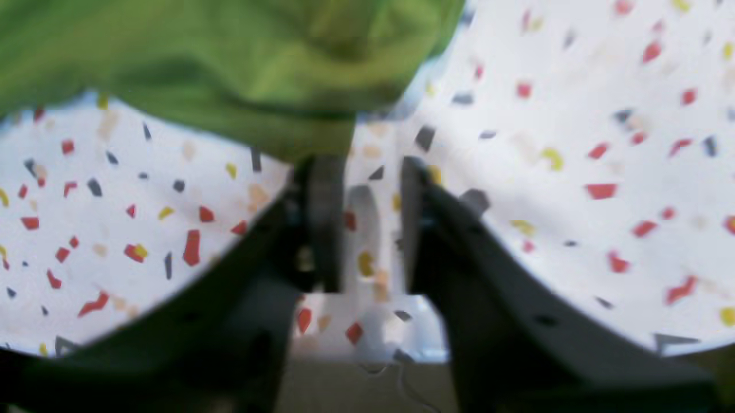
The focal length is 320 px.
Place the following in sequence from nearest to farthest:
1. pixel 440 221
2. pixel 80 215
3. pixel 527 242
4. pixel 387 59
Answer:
pixel 440 221 < pixel 387 59 < pixel 527 242 < pixel 80 215

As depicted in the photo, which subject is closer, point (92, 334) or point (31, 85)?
point (31, 85)

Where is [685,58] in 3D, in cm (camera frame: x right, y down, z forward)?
(13.9, -6.5, 13.5)

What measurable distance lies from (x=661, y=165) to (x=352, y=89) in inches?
5.68

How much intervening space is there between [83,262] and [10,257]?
2.00 inches

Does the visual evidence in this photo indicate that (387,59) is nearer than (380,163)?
Yes

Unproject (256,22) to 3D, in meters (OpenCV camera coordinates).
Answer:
(-0.047, -0.079, 0.133)

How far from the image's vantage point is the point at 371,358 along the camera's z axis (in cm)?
16.2

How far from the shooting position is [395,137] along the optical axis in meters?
0.15

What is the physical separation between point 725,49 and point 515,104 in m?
0.09

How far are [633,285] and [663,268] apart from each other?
16mm

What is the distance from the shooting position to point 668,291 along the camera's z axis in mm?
150

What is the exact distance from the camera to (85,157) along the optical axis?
170 millimetres

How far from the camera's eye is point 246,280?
0.220 ft

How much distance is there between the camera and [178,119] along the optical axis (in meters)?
0.16

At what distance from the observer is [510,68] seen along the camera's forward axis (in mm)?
143

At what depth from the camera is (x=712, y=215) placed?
143 mm
